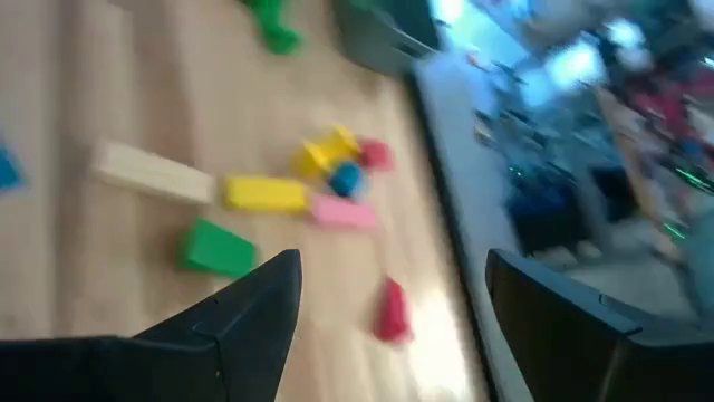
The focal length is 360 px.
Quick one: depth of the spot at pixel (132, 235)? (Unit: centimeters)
Roughly 23.2cm from the viewpoint.
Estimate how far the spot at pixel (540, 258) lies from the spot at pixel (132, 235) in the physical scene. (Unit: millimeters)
Around 2942mm, point to point.
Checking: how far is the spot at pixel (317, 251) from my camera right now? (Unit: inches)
13.2in, roughly.
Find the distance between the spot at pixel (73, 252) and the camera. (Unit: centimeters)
The camera is 20.9cm from the spot at pixel (73, 252).
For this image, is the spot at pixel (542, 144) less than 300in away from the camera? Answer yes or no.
yes
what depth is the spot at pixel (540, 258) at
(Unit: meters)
Estimated at 2.742m.
